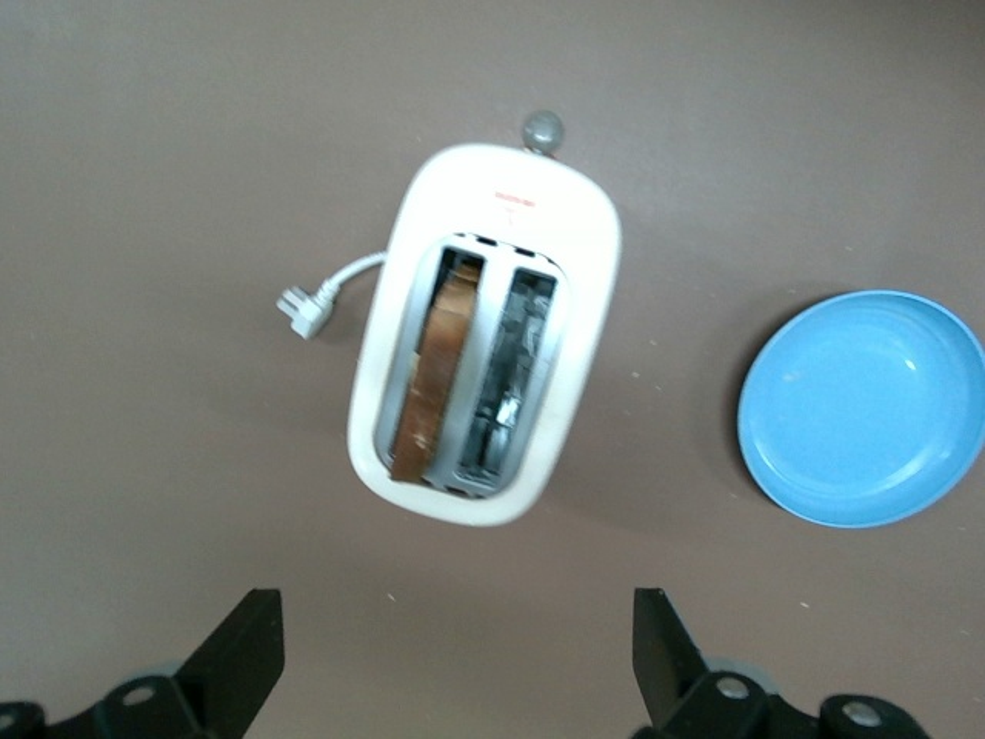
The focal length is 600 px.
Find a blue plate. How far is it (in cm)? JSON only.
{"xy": [864, 399], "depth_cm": 48.7}
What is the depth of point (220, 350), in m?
0.512
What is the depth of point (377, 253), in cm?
48.4
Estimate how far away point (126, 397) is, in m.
0.526
